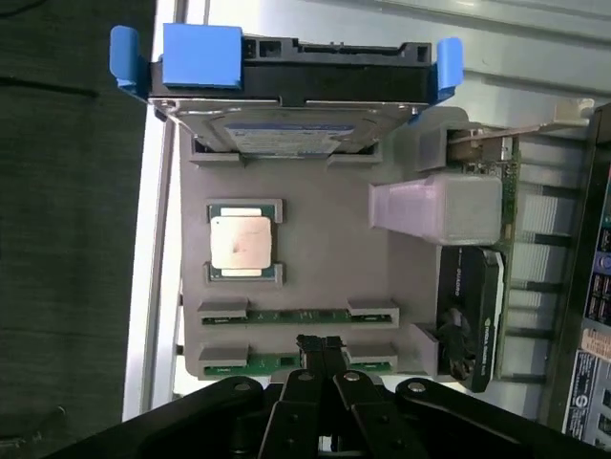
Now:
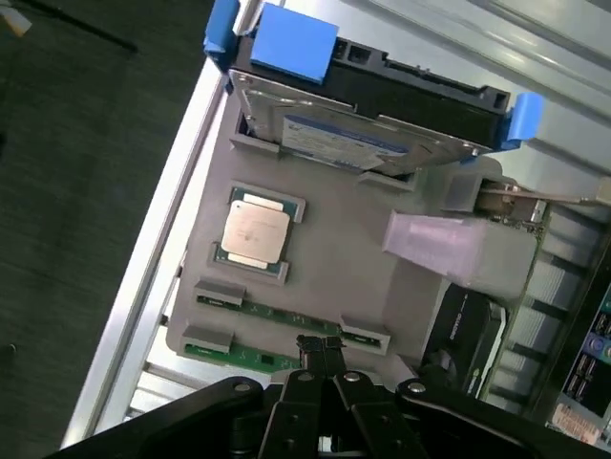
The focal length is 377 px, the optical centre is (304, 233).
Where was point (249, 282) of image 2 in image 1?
[249, 292]
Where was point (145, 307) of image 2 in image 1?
[158, 341]
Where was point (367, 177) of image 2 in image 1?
[333, 160]
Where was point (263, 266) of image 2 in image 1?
[258, 273]
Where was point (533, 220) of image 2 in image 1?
[503, 158]
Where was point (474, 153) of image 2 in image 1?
[413, 112]
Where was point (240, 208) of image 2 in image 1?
[220, 224]
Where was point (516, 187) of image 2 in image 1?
[481, 130]
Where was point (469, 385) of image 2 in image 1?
[484, 337]
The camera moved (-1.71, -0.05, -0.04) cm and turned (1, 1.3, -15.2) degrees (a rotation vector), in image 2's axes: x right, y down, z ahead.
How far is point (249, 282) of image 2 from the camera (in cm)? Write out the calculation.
Same point in image 1: (249, 292)
Lens distortion: small
Corrected for the turn = (249, 292) rotated by (-1, -1.3, 15.2) degrees = (226, 281)
Disparity in x = 226 - 249 = -23 px
Pixels from centre = 226 - 304 = -78 px
Depth = (focal length × move right - pixels from centre × move ahead) / disparity = (377 × (-1.71) - (-78) × (-0.04)) / (-23) = (-644.67 - 3.12) / (-23) = -647.79 / (-23) = 28.2 cm
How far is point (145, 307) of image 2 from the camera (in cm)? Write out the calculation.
Same point in image 1: (158, 341)
Lens distortion: small
Corrected for the turn = (158, 341) rotated by (-1, -1.3, 15.2) degrees = (123, 305)
Disparity in x = 123 - 145 = -22 px
Pixels from centre = 123 - 304 = -181 px
Depth = (focal length × move right - pixels from centre × move ahead) / disparity = (377 × (-1.71) - (-181) × (-0.04)) / (-22) = (-644.67 - 7.24) / (-22) = -651.91 / (-22) = 29.6 cm
